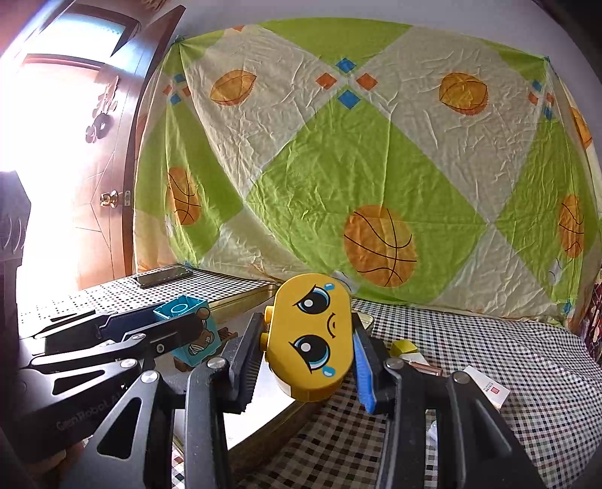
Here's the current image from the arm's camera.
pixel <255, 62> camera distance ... 42.8 centimeters
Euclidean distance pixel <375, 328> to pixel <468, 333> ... 19.4 centimeters
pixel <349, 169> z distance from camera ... 42.5 centimeters
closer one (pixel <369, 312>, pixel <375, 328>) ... pixel <375, 328>
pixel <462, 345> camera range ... 31.1 centimeters
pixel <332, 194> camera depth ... 44.6 centimeters
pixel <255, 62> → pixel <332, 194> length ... 42.3 centimeters
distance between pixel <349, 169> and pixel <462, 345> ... 39.1 centimeters
